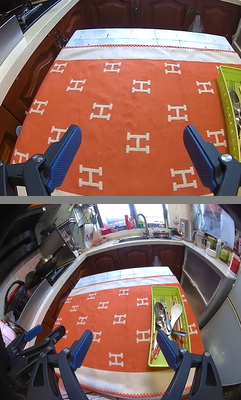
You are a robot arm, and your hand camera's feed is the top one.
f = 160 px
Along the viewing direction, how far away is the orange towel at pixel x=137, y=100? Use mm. Approx. 363 mm
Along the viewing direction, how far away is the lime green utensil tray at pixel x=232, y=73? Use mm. Approx. 355 mm
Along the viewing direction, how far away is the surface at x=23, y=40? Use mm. Approx. 415 mm
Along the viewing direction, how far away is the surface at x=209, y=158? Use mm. Approx. 71 mm
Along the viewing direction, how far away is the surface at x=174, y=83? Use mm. Approx. 386 mm
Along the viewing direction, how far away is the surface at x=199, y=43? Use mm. Approx. 501 mm
